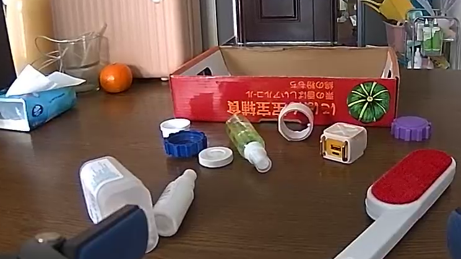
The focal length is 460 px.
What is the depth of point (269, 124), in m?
0.65
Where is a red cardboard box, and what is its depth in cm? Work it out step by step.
Pixel: (351, 86)
Endpoints: (170, 84), (397, 87)
Span in the image = √((397 − 170)² + (87 − 84)²) = 227 px
Actual span ≈ 32.3 cm
Distance from the camera = focal length × actual span ÷ span in the image = 460 × 32.3 ÷ 227 = 65.5 cm
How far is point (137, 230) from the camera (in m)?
0.12
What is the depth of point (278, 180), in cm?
49.1
